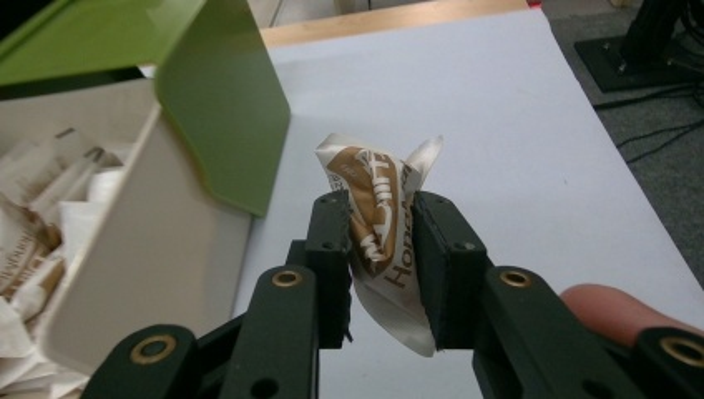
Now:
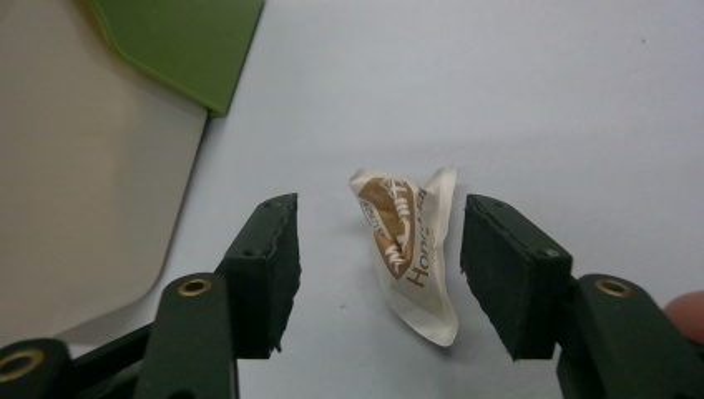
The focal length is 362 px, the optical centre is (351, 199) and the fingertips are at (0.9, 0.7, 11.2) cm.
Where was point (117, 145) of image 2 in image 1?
[203, 256]
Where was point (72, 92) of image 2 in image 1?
[184, 225]
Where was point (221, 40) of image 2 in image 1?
[263, 161]
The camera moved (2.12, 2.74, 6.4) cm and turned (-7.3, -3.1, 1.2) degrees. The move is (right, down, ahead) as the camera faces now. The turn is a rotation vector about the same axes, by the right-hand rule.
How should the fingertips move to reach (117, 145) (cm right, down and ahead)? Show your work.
In image 1: (203, 256)
Lens distortion: small
Without the rotation = (203, 256) rotated by (7.3, 3.1, -1.2) degrees = (228, 212)
Parallax in x = 228 - 117 = 111 px
Pixels from centre = 228 - 351 = -123 px
Depth = (focal length * move right - pixels from centre * move ahead) / parallax = (362 * 2.12 - (-123) * 6.4) / 111 = (767.44 - (-787.2)) / 111 = 1554.64 / 111 = 14.0 cm
Right of the camera = (x - centre x) * depth / focal length = (117 - 351) * 14.0 / 362 = -9.0 cm
Down from the camera = (y - centre y) * depth / focal length = (145 - 199) * 14.0 / 362 = -2.1 cm
From the fingertips = (right, down, depth) - fingertips = (-9.0, -2.1, 14.0) - (0.9, 0.7, 11.2) = (-9.9, -2.8, 2.8) cm
Would the fingertips close on that exact spot? no
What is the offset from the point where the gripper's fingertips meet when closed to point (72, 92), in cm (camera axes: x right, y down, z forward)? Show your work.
In image 1: (184, 225)
Lens distortion: small
Without the rotation = (184, 225) rotated by (7.3, 3.1, -1.2) degrees = (208, 182)
Parallax in x = 208 - 72 = 136 px
Pixels from centre = 208 - 351 = -143 px
Depth = (focal length * move right - pixels from centre * move ahead) / parallax = (362 * 2.12 - (-143) * 6.4) / 136 = (767.44 - (-915.2)) / 136 = 1682.64 / 136 = 12.4 cm
Right of the camera = (x - centre x) * depth / focal length = (72 - 351) * 12.4 / 362 = -9.6 cm
Down from the camera = (y - centre y) * depth / focal length = (92 - 199) * 12.4 / 362 = -3.7 cm
From the fingertips = (right, down, depth) - fingertips = (-9.6, -3.7, 12.4) - (0.9, 0.7, 11.2) = (-10.5, -4.4, 1.2) cm
Would the fingertips close on that exact spot? no
